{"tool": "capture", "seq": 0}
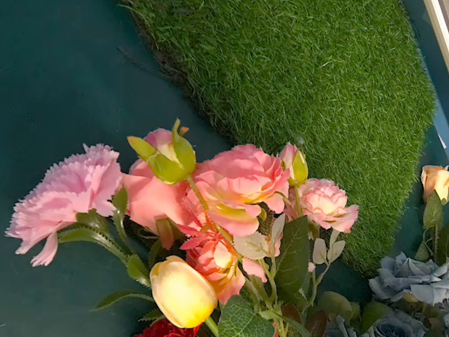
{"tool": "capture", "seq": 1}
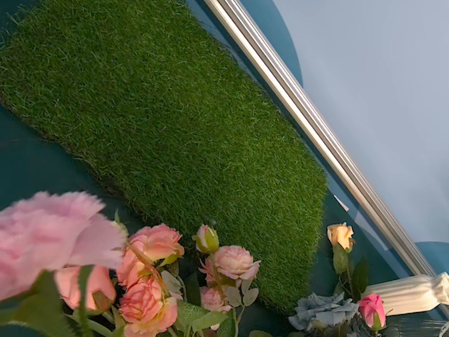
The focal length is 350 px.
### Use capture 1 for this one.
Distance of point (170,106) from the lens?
48.6 cm.

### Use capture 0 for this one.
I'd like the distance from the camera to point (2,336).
Estimated at 21.8 cm.

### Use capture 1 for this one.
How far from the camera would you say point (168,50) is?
Around 51.3 cm.

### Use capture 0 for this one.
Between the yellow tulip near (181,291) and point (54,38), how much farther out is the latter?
By about 4.6 cm.

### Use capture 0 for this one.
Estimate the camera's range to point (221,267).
It's about 21.7 cm away.

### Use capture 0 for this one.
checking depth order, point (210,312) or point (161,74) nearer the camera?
Point (210,312) sits closer.

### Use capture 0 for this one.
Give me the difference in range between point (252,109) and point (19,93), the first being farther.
Point (252,109) is farther by 7.1 cm.

